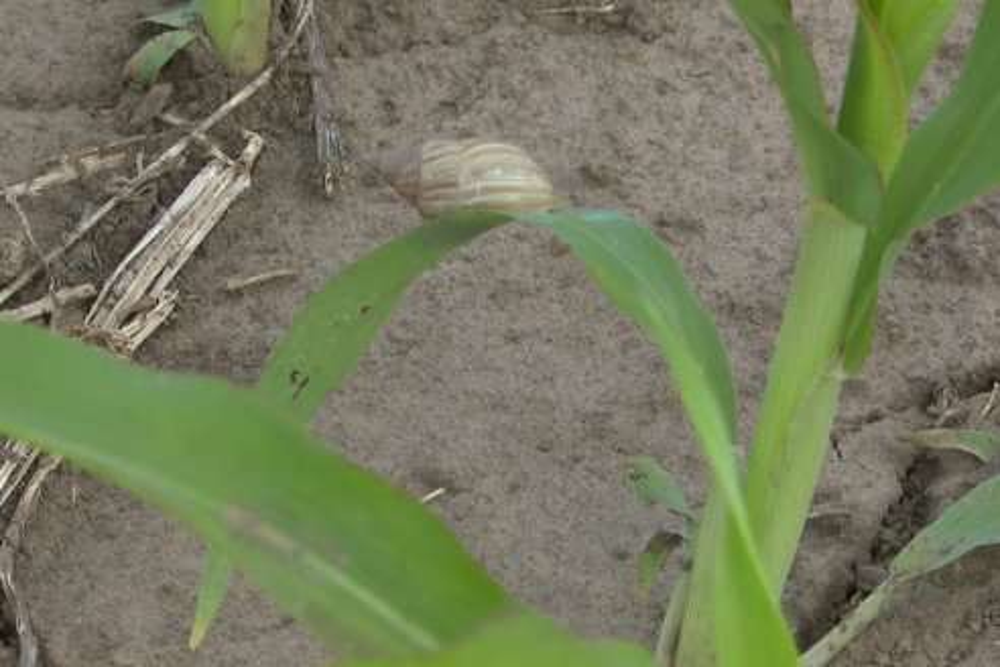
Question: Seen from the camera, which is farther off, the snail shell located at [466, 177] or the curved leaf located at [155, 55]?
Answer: Looks like the curved leaf.

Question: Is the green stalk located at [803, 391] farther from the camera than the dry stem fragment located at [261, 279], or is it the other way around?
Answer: the dry stem fragment

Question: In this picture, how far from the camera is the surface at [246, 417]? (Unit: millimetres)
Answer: I'd say 244 mm.

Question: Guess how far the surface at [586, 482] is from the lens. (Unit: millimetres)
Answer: Maybe 387 mm.

